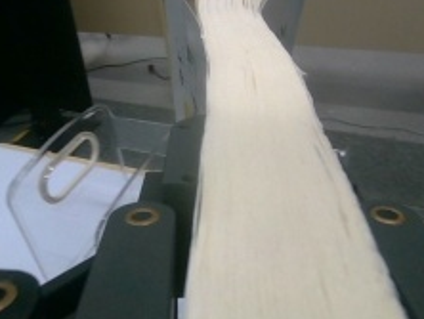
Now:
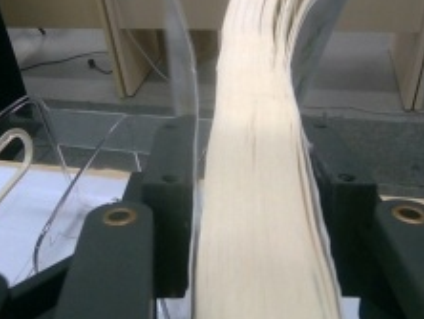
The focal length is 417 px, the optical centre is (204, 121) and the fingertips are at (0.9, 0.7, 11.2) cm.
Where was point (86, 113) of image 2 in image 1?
[143, 118]
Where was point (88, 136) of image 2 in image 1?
[145, 141]
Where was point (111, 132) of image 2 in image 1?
[165, 140]
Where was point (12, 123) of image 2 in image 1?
[85, 126]
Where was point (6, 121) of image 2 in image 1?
[81, 124]
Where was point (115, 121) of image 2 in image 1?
[168, 128]
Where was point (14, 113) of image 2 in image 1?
[87, 118]
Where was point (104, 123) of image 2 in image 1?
[158, 129]
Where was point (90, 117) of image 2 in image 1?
[147, 125]
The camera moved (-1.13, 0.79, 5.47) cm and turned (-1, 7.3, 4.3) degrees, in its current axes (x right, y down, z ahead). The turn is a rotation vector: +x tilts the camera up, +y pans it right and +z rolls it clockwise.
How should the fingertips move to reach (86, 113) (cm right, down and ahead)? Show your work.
Same point in image 1: (143, 118)
Lens distortion: small
With the camera's turn undone = (143, 118) rotated by (1, -7.3, -4.3) degrees = (87, 117)
Parallax in y = 117 - 113 = 4 px, too small to triangulate
Estimated depth ≈ 35.3 cm
Right of the camera = (x - centre x) × depth / focal length = (86 - 204) × 35.3 / 417 = -10.0 cm
Down from the camera = (y - centre y) × depth / focal length = (113 - 121) × 35.3 / 417 = -0.7 cm
Offset = (right, down, depth) - fingertips = (-10.0, -0.7, 35.3) - (0.9, 0.7, 11.2) = (-10.9, -1.4, 24.1) cm
Between the fingers? no
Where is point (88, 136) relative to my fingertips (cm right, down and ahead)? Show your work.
Same point in image 1: (145, 141)
Lens distortion: small
With the camera's turn undone = (145, 141) rotated by (1, -7.3, -4.3) degrees = (91, 141)
Parallax in y = 141 - 136 = 5 px, too small to triangulate
Estimated depth ≈ 35.9 cm
Right of the camera = (x - centre x) × depth / focal length = (88 - 204) × 35.9 / 417 = -10.0 cm
Down from the camera = (y - centre y) × depth / focal length = (136 - 121) × 35.9 / 417 = 1.3 cm
Offset = (right, down, depth) - fingertips = (-10.0, 1.3, 35.9) - (0.9, 0.7, 11.2) = (-10.9, 0.6, 24.7) cm
Between the fingers? no
